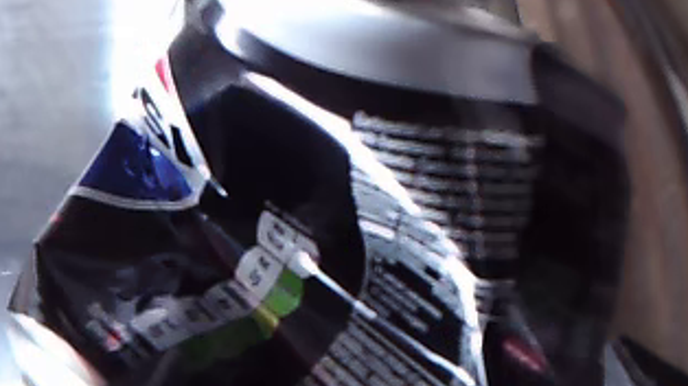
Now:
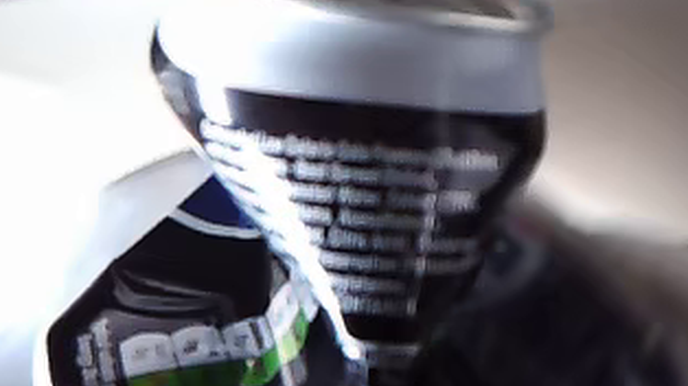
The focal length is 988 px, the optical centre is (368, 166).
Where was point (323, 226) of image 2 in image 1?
moved
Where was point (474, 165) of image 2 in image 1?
moved
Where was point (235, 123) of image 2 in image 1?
moved
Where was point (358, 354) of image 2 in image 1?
moved
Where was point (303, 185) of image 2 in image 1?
moved
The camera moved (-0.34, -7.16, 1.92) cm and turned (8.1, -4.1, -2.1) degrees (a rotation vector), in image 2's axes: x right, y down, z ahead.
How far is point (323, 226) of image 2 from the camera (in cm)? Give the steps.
In image 1: it moved, so can't triangulate
Depth by eye ≈ 11.3 cm
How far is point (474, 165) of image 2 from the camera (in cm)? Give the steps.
In image 1: it moved, so can't triangulate
Depth by eye ≈ 11.1 cm
